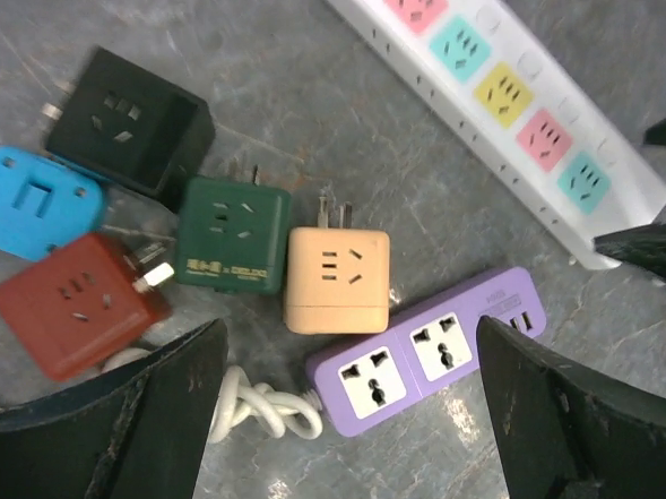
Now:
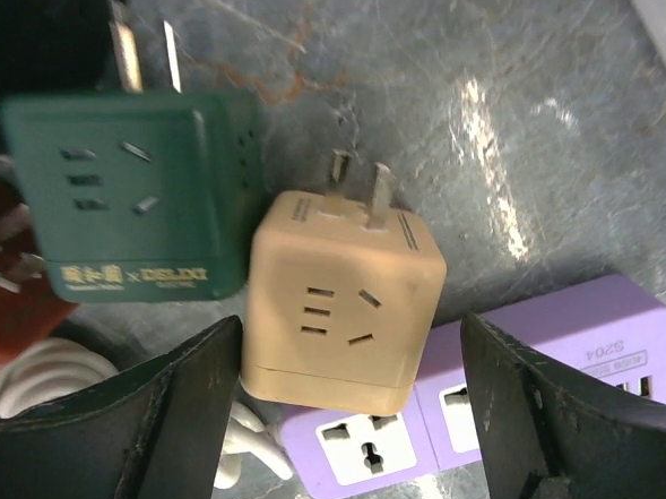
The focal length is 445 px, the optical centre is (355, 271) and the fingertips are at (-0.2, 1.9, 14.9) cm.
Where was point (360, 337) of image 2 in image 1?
[354, 277]
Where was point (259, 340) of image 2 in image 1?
[299, 288]
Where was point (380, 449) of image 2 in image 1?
[381, 384]
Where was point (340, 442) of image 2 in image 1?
[354, 380]
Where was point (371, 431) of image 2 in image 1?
[373, 369]
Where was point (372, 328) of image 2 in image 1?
[360, 271]
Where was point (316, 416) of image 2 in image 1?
[336, 360]
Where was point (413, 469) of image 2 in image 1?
[404, 399]
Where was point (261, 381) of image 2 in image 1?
[303, 316]
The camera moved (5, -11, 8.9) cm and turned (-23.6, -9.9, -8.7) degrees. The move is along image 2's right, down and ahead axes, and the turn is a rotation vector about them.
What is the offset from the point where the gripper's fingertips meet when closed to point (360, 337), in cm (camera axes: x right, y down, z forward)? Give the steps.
In image 1: (354, 277)
Lens distortion: small
Without the rotation = (354, 277) rotated by (23.6, 9.9, 8.7) degrees = (450, 89)
Shift in y = 89 - 337 = -248 px
Pixels from centre = 89 - 271 = -182 px
Depth = (focal length * move down - pixels from centre * move ahead) / shift = (445 * (-11) - (-182) * 8.9) / (-248) = (-4895 - (-1619.8)) / (-248) = -3275.2 / (-248) = 13.2 cm
Right of the camera = (x - centre x) * depth / focal length = (360 - 355) * 13.2 / 445 = 0.1 cm
Down from the camera = (y - centre y) * depth / focal length = (337 - 271) * 13.2 / 445 = 2.0 cm
From the fingertips = (right, down, depth) - fingertips = (0.1, 2.0, 13.2) - (-0.2, 1.9, 14.9) = (0.3, 0.1, -1.7) cm
If I closed now, would that point be between the fingertips? maybe
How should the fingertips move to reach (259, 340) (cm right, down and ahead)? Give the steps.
In image 1: (299, 288)
Lens distortion: small
Without the rotation = (299, 288) rotated by (23.6, 9.9, 8.7) degrees = (388, 94)
Shift in y = 94 - 340 = -246 px
Pixels from centre = 94 - 271 = -177 px
Depth = (focal length * move down - pixels from centre * move ahead) / shift = (445 * (-11) - (-177) * 8.9) / (-246) = (-4895 - (-1575.3)) / (-246) = -3319.7 / (-246) = 13.5 cm
Right of the camera = (x - centre x) * depth / focal length = (259 - 355) * 13.5 / 445 = -2.9 cm
Down from the camera = (y - centre y) * depth / focal length = (340 - 271) * 13.5 / 445 = 2.1 cm
From the fingertips = (right, down, depth) - fingertips = (-2.9, 2.1, 13.5) - (-0.2, 1.9, 14.9) = (-2.7, 0.2, -1.4) cm
If I closed now, would that point be between the fingertips? maybe
